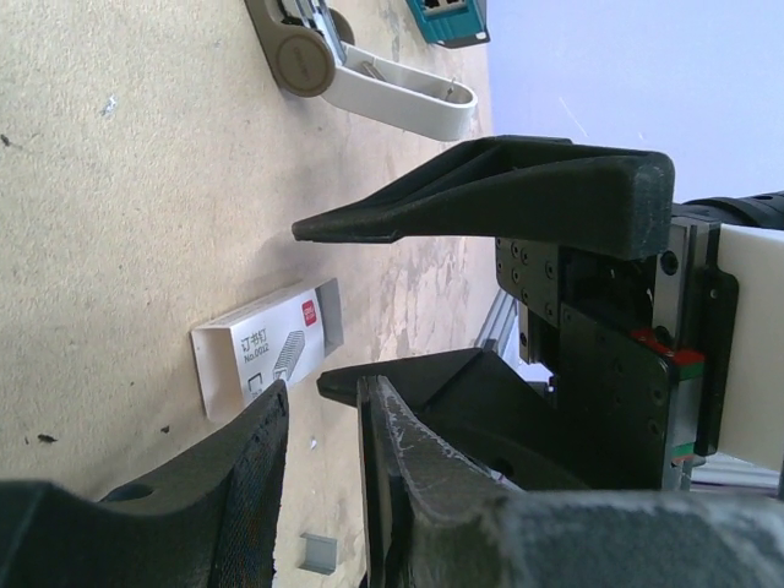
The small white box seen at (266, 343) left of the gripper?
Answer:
yep
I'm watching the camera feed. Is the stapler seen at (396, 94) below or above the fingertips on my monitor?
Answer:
above
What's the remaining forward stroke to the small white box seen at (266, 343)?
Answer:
2.4 centimeters
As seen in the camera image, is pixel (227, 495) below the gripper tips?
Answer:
yep
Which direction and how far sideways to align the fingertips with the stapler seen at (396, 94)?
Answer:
right 2.1 centimeters
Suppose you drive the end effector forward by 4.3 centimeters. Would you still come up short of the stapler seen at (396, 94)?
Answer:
yep
